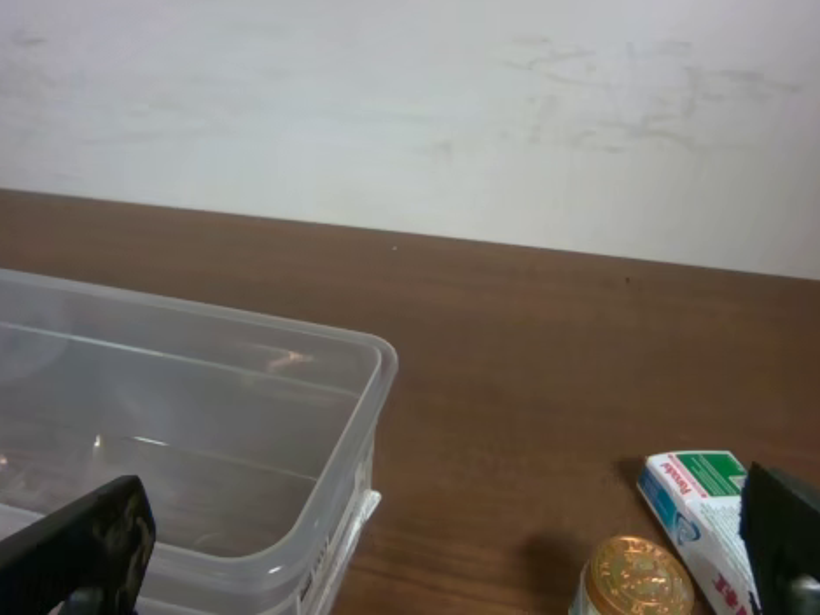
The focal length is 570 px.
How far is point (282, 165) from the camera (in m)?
0.629
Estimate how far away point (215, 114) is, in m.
0.611
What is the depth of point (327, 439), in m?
0.296
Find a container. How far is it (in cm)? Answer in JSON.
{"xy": [107, 381], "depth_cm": 32.0}
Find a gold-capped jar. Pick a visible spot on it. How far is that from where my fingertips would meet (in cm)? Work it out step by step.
Where the fingertips would meet: pixel (422, 506), depth ≈ 9.5 cm
Gold-capped jar: pixel (635, 582), depth ≈ 21.9 cm
Ahead = object depth - fingertip depth = 21.9 - 9.5 = 12.4 cm
Right of the fingertips ≈ 8.3 cm
Down from the fingertips ≈ 7.6 cm
Total distance = √(ahead² + right² + down²) = √(12.4² + 8.3² + 7.6²) = 16.7 cm
